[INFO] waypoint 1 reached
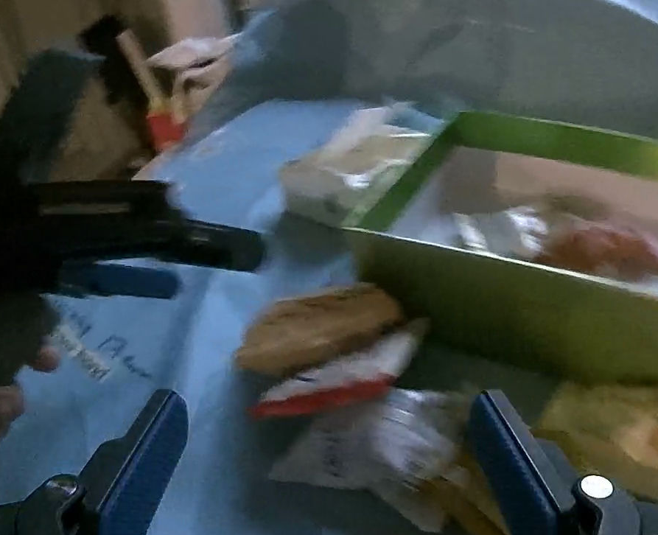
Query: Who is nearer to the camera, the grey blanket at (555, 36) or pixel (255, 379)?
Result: Pixel (255, 379).
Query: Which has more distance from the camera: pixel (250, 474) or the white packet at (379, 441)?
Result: Pixel (250, 474).
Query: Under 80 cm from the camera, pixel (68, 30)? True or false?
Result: False.
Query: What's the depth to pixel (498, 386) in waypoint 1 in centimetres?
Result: 23.3 cm.
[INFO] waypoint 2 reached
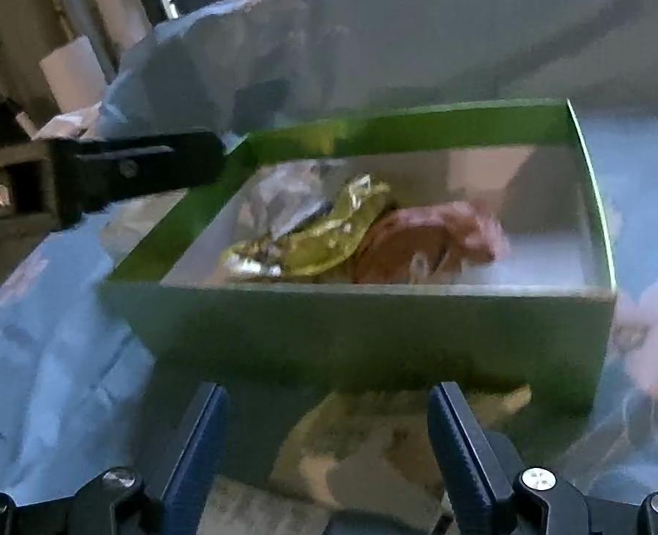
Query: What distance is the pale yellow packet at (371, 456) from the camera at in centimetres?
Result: 17.1 cm.
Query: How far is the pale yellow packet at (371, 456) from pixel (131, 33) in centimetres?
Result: 148.9 cm.
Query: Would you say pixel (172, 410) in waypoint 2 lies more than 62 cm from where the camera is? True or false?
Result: False.
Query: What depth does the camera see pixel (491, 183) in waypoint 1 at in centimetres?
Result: 38.8 cm.
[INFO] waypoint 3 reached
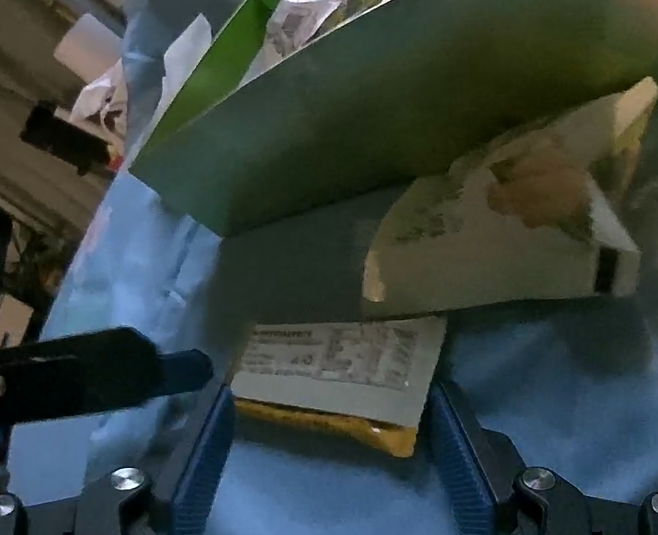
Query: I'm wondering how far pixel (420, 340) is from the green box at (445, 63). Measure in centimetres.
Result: 8.5 cm.
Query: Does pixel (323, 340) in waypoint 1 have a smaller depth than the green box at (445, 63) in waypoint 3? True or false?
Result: False.
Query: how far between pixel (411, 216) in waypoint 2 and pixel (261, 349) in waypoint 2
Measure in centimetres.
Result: 10.6 cm.
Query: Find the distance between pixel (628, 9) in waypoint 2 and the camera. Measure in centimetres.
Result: 37.8 cm.
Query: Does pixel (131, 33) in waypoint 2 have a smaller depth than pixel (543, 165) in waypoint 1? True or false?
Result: False.
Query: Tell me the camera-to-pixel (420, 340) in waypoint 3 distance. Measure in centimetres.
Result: 13.1 cm.
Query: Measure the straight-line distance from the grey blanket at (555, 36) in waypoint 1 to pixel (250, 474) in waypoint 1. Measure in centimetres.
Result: 58.9 cm.
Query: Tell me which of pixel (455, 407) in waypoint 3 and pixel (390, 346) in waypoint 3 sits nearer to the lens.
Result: Pixel (455, 407) in waypoint 3.
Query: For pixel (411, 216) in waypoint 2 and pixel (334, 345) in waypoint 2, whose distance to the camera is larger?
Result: Pixel (411, 216) in waypoint 2.
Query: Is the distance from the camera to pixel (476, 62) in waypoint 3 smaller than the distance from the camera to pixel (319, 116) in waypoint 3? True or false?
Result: True.
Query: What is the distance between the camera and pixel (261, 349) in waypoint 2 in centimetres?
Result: 23.0 cm.
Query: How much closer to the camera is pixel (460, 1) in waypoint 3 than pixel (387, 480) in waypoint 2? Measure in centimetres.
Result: 5.5 cm.
